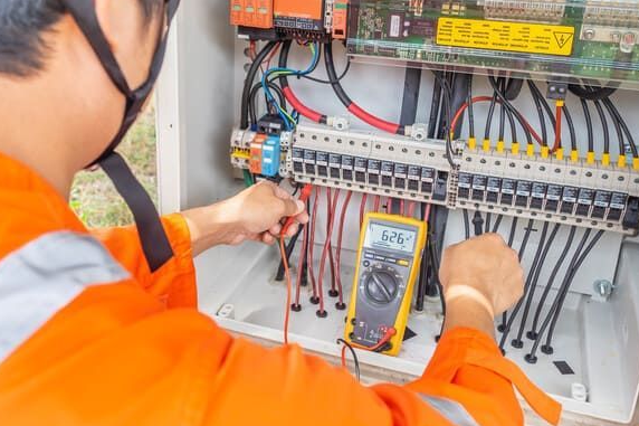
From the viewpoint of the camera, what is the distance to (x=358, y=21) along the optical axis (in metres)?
1.32

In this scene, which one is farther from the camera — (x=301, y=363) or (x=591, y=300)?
(x=591, y=300)

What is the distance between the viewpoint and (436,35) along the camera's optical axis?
1.29 meters

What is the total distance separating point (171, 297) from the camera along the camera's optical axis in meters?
1.16

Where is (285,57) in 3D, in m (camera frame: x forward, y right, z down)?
(1.56, -0.08, -0.36)

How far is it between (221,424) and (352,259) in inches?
48.5

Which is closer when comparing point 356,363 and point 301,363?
point 301,363

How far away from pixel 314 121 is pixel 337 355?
516 millimetres

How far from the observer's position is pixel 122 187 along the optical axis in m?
0.98

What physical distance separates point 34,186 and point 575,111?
1.19m

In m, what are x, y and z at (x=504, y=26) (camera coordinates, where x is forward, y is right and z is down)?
(1.24, 0.33, -0.33)

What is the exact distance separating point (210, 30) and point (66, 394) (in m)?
1.14

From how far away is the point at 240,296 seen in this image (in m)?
1.60

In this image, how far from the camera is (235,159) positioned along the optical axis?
4.94 ft

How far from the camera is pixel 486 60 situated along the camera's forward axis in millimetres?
1285

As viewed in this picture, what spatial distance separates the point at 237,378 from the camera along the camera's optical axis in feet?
1.84

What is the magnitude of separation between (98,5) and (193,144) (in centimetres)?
85

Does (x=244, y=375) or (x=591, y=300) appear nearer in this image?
(x=244, y=375)

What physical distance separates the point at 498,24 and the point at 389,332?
24.9 inches

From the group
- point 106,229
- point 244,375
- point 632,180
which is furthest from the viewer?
point 632,180

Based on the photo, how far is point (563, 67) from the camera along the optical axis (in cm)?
126

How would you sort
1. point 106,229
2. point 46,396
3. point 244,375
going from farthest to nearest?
point 106,229 > point 244,375 > point 46,396

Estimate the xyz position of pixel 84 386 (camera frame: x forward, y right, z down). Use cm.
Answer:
(49, -17, 13)
